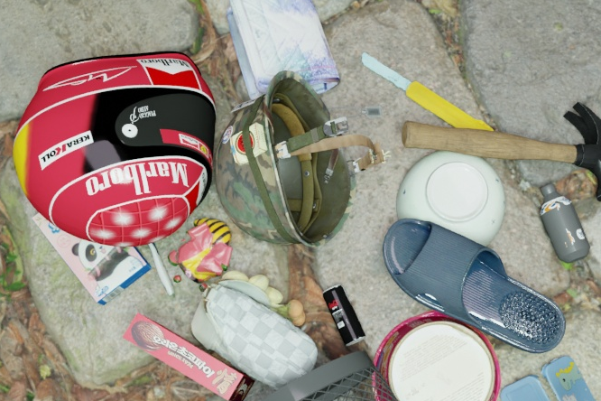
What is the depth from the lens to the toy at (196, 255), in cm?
114.0
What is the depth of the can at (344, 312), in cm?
113.2
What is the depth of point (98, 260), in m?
1.13
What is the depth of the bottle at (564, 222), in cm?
114.0
